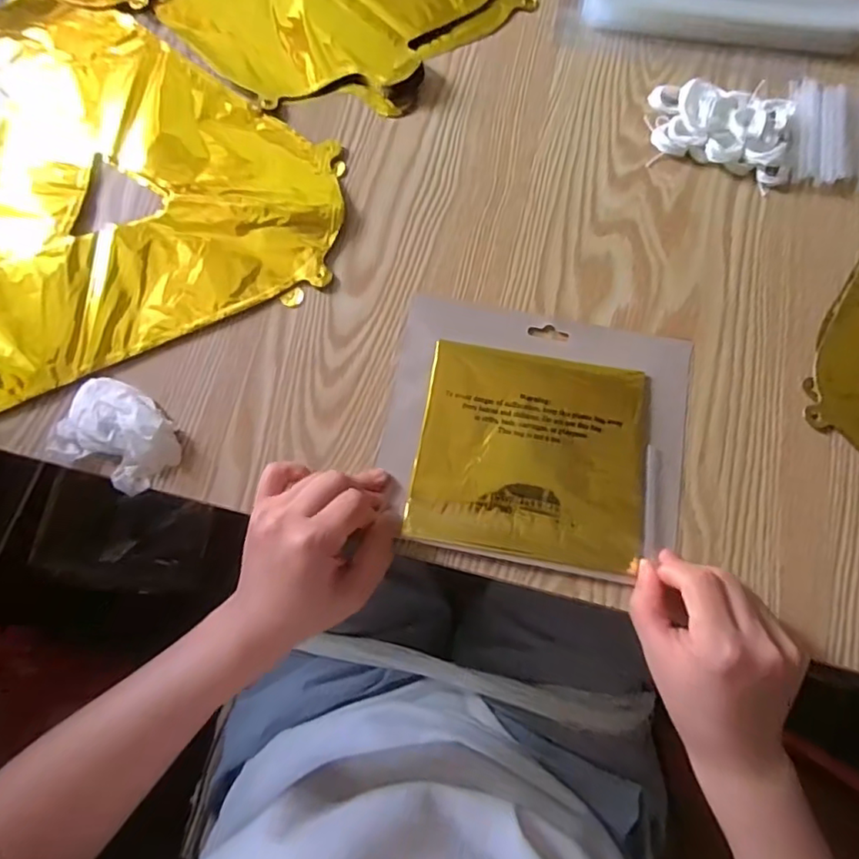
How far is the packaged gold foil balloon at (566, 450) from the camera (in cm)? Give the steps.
Opposite edges: (386, 416), (682, 468)
True size ≈ 19.7 cm
Apparent size = √((682 - 386)² + (468 - 416)²) = 301 px
Focal length ≈ 580 px
Distance from the camera = focal length × true size / apparent size = 580 × 19.7 / 301 = 38.0 cm
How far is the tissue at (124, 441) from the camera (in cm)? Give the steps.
Opposite edges: (66, 411), (180, 462)
True size ≈ 8.1 cm
Apparent size = √((180 - 66)² + (462 - 411)²) = 125 px
Distance from the camera = focal length × true size / apparent size = 580 × 8.1 / 125 = 37.6 cm
